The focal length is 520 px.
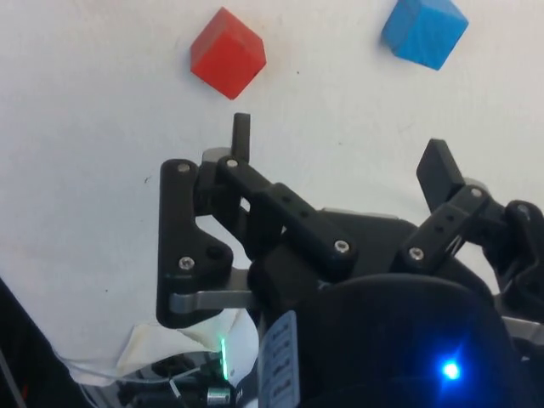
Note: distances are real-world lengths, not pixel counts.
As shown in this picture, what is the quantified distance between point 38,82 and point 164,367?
1.700 ft

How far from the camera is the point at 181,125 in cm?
55.2

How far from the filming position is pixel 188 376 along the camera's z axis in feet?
2.793

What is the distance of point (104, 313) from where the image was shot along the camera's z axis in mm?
756

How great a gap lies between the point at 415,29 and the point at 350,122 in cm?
13.9

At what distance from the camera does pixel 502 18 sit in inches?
19.88

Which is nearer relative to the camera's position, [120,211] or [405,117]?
[405,117]

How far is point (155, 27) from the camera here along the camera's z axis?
1.572 ft

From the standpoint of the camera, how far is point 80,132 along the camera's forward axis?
54.7 cm

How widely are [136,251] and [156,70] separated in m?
0.261

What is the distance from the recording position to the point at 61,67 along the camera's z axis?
0.497 metres

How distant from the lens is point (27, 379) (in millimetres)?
1074

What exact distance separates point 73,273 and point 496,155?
558 mm

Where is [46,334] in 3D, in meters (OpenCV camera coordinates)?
(-0.341, 0.182, 0.781)

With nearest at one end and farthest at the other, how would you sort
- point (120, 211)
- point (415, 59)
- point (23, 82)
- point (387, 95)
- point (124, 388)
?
point (415, 59), point (23, 82), point (387, 95), point (120, 211), point (124, 388)

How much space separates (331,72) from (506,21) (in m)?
0.174

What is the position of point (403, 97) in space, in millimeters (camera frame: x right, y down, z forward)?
(138, -124, 554)

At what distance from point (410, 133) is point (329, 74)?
127mm

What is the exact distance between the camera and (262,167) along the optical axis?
59.9 centimetres

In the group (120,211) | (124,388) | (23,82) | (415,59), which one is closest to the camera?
(415,59)

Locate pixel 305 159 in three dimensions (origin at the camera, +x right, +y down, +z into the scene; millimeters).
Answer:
(37, -62, 598)

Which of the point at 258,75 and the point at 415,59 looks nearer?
the point at 415,59

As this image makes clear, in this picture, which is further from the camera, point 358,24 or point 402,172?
point 402,172
